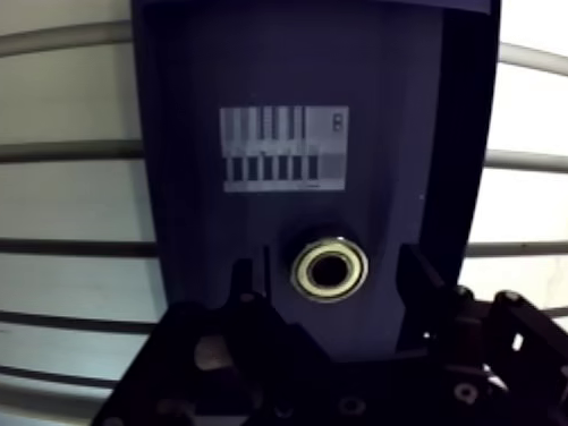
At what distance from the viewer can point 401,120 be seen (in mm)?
169

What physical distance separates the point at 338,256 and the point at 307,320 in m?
0.044

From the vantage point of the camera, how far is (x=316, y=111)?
0.166 m

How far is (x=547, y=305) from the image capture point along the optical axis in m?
0.234

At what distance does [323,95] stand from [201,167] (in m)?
0.056

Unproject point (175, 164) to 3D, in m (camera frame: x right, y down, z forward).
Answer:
(-0.043, -0.019, 0.168)

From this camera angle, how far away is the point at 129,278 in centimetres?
20.4

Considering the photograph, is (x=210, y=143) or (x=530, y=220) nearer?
(x=210, y=143)

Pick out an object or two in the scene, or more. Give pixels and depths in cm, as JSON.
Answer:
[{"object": "dark rectangular tray", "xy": [191, 170], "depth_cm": 17.2}, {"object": "bearing", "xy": [329, 269], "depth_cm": 19.2}, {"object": "white barred label", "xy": [284, 148], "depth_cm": 17.2}]

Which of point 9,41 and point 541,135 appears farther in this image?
point 541,135

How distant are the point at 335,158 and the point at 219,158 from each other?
4.6cm

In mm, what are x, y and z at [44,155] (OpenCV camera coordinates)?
(-108, -26, 175)

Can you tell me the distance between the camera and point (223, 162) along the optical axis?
0.566 feet

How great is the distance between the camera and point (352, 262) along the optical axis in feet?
0.611

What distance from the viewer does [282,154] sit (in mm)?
173

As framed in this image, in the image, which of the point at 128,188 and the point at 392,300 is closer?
the point at 128,188

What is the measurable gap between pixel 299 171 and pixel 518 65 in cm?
11.3

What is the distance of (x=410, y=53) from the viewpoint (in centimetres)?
15.7
